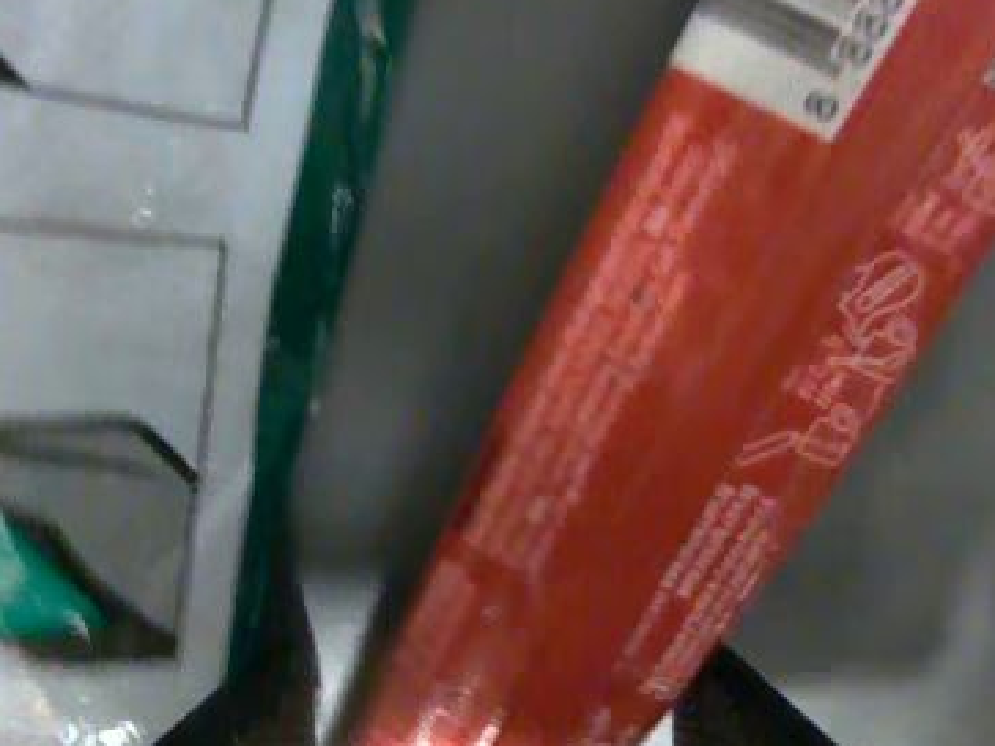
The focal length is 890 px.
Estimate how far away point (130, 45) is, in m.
0.06
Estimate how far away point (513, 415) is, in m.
0.07
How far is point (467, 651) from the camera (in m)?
0.08
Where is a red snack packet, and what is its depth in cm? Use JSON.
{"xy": [837, 157], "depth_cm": 6.2}
